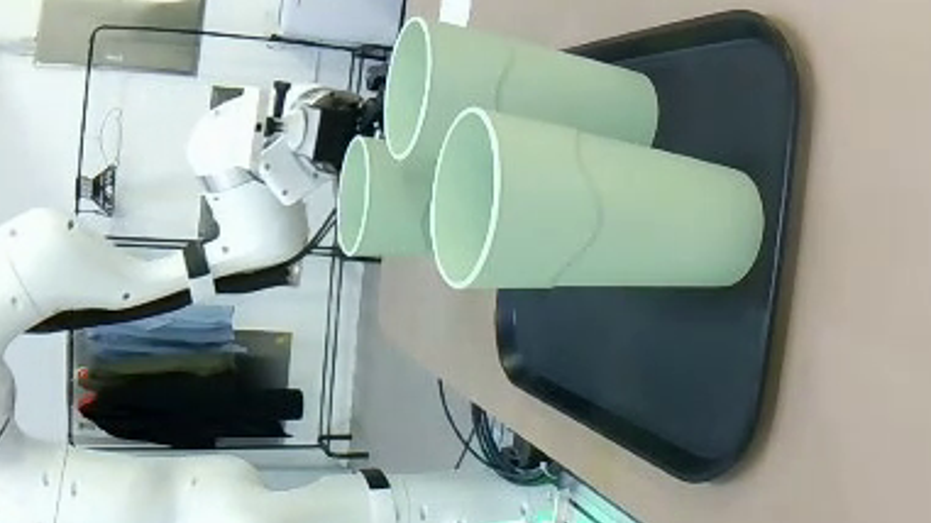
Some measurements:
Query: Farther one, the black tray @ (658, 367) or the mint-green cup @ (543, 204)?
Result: The black tray.
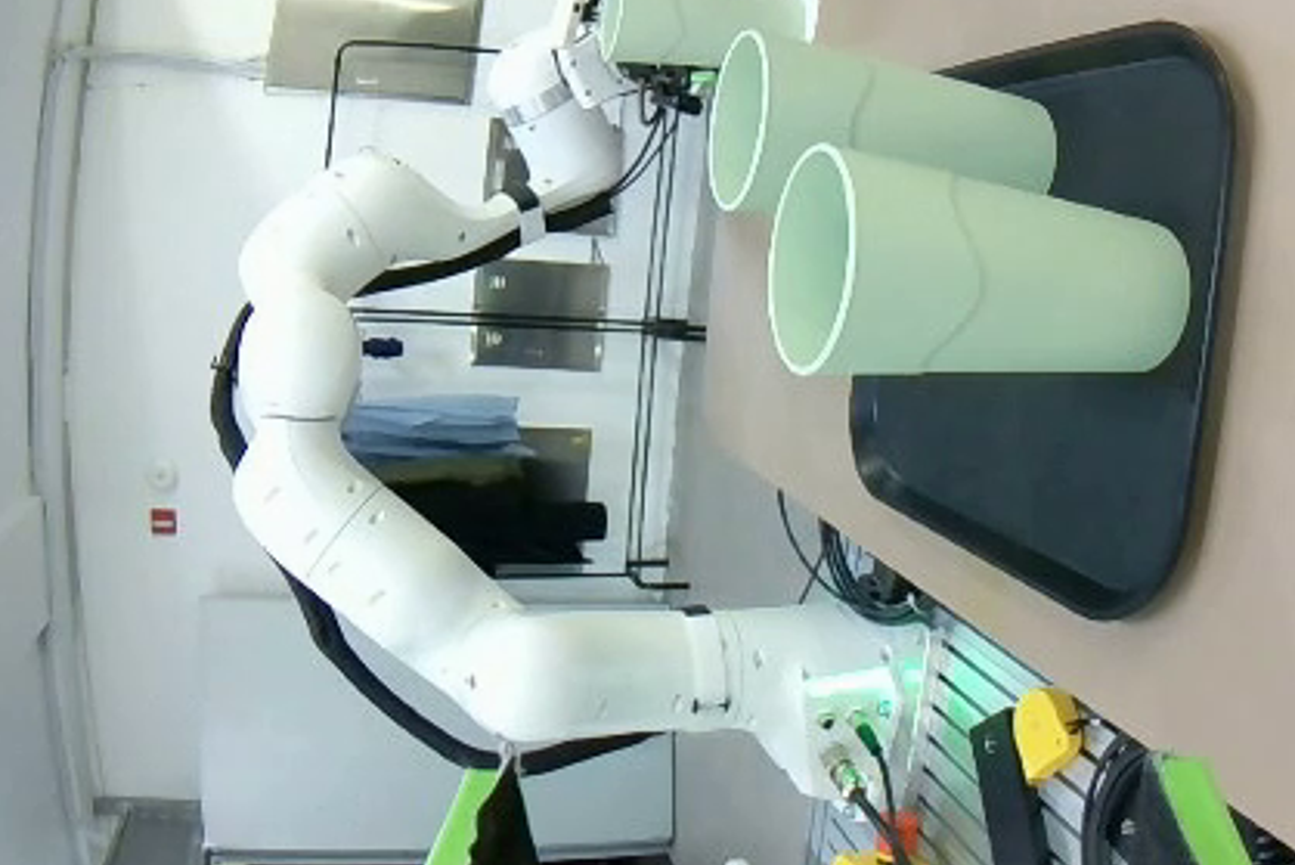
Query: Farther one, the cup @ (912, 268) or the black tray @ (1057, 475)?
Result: The black tray.
